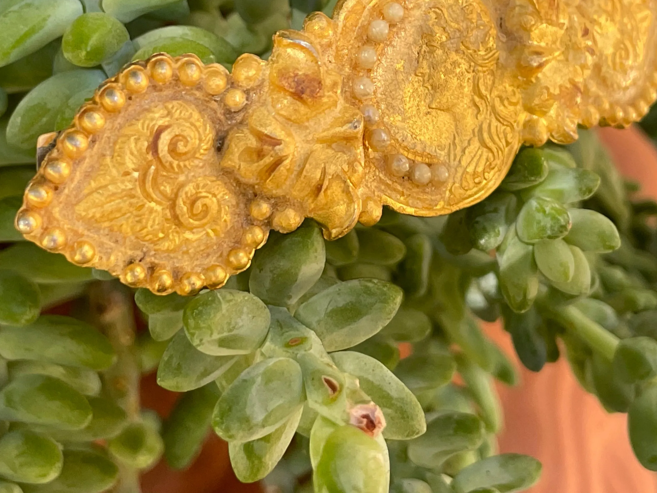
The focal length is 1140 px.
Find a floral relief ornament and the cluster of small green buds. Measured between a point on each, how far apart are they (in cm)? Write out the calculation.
Floral relief ornament: pixel (350, 111), depth ≈ 15.2 cm
Cluster of small green buds: pixel (536, 227), depth ≈ 15.8 cm
Difference across the image ≈ 3.1 cm
Depth difference = 15.8 - 15.2 = 0.6 cm
Distance = sqrt(difference across the image^2 + depth difference^2) = sqrt(3.1^2 + 0.6^2) = 3.2 cm
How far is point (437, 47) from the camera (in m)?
0.160
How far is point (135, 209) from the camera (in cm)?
14.2
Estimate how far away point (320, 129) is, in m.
0.150
